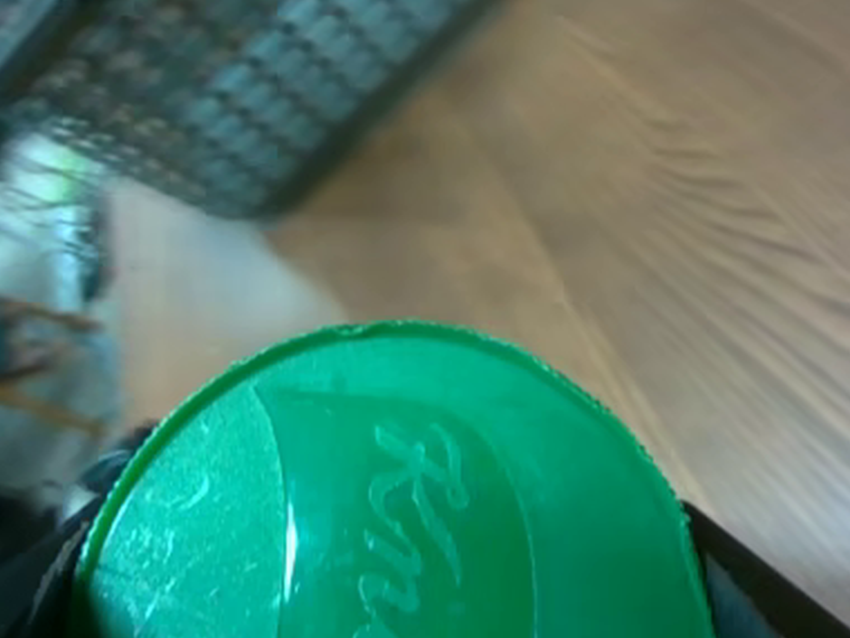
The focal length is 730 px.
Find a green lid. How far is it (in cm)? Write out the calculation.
Pixel: (392, 511)
Opposite edges: (108, 500), (676, 500)
Apparent span = 676 - 108 = 568 px
Actual span ≈ 5.8 cm
Distance from the camera = focal length * actual span / apparent span = 730 * 5.8 / 568 = 7.5 cm
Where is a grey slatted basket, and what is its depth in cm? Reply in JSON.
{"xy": [224, 77], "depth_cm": 54.6}
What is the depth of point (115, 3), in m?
0.472
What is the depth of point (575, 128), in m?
0.527
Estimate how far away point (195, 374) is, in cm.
65.5
